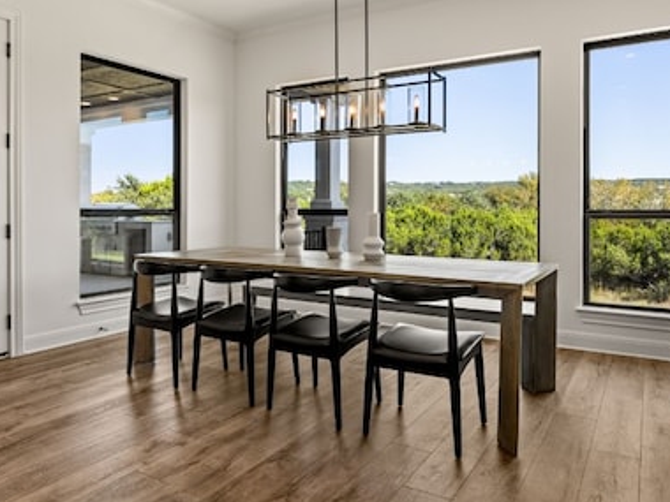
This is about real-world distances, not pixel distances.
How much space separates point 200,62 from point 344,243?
233 cm

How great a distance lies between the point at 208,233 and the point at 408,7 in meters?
2.90

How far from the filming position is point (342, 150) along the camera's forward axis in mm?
5386

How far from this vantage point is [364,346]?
4394 millimetres

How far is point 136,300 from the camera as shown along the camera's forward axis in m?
3.69

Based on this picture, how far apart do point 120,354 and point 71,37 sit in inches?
98.4

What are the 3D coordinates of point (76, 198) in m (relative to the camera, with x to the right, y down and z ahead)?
(-2.08, -0.43, 4.36)

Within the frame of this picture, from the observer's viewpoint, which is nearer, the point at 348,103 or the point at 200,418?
the point at 200,418

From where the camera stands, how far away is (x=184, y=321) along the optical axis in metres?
3.36

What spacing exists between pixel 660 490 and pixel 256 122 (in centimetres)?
467

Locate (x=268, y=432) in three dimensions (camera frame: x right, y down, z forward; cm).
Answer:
(-32, 86, 273)

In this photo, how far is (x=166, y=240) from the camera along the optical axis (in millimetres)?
5392

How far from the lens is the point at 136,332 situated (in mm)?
3771

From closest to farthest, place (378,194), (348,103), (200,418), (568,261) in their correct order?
(200,418)
(348,103)
(568,261)
(378,194)

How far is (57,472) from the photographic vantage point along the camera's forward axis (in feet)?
7.49

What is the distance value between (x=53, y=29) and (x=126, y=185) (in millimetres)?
1414

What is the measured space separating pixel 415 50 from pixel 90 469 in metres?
4.07

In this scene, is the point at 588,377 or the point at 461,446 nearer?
the point at 461,446

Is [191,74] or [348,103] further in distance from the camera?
[191,74]

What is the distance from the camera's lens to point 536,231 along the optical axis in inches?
181

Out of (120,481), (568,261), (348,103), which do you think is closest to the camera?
(120,481)

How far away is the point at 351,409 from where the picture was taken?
10.1 feet

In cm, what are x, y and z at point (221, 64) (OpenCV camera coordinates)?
(-121, -198, 575)
